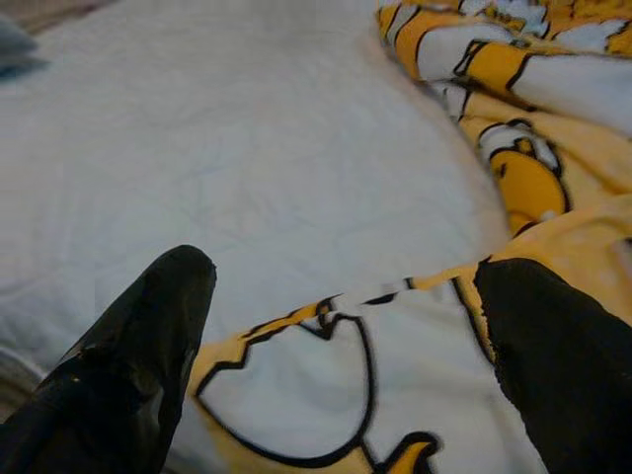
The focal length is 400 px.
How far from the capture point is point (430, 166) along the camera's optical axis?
1.254 feet

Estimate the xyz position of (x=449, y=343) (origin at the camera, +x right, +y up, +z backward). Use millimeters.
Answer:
(78, -65, -231)

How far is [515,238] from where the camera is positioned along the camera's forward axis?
267mm

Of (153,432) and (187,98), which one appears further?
(187,98)

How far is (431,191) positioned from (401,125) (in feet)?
0.379

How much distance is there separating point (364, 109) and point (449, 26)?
129 mm

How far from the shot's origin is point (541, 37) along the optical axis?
552 millimetres

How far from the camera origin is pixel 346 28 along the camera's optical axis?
68.2 centimetres

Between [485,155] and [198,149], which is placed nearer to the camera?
[485,155]

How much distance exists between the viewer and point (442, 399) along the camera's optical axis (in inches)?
8.43

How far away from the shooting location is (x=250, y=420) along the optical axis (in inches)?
9.38

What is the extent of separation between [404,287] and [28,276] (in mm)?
333

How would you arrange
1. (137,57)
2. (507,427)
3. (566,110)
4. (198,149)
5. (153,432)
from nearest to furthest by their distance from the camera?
1. (153,432)
2. (507,427)
3. (566,110)
4. (198,149)
5. (137,57)

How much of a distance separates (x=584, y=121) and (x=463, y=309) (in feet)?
0.664

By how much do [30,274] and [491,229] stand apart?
0.405 m

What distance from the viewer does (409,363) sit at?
0.229 meters

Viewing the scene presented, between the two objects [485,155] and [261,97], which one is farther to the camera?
[261,97]

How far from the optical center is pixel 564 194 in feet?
0.910

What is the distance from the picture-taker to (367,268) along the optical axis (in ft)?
1.001

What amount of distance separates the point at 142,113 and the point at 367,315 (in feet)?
1.420

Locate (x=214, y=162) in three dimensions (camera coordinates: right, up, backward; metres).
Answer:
(-0.109, 0.075, -0.429)

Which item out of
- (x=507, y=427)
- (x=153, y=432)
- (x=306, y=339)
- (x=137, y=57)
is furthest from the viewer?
(x=137, y=57)

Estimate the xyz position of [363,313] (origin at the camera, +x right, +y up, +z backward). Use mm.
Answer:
(31, -53, -259)
